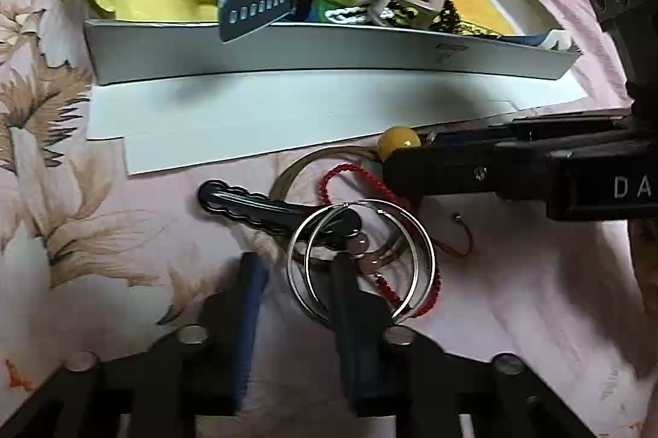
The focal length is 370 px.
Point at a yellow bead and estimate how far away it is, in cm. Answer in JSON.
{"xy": [400, 142], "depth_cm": 14.4}
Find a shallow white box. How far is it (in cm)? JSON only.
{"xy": [326, 58], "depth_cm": 17.7}
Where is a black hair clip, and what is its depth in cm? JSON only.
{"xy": [247, 207], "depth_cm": 12.6}
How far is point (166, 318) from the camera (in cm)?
10.3
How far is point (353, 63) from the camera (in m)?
0.184
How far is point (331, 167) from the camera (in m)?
0.151
